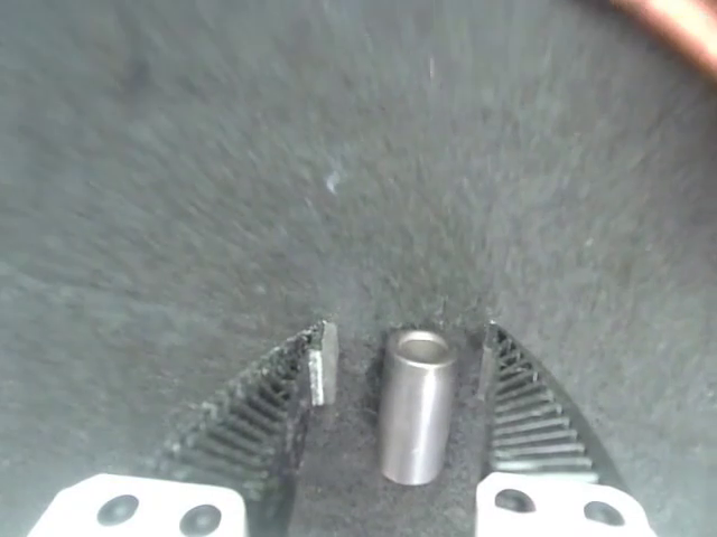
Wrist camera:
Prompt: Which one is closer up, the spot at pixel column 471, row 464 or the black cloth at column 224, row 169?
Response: The black cloth at column 224, row 169.

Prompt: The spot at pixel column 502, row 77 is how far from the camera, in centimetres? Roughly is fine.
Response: 11 cm.

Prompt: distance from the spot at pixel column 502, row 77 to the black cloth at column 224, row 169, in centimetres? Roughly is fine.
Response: 7 cm.

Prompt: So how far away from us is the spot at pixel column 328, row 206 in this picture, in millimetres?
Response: 126 mm.

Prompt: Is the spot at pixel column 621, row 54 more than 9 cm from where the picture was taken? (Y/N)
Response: Y.

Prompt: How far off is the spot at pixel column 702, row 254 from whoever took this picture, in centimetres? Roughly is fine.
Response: 12 cm.

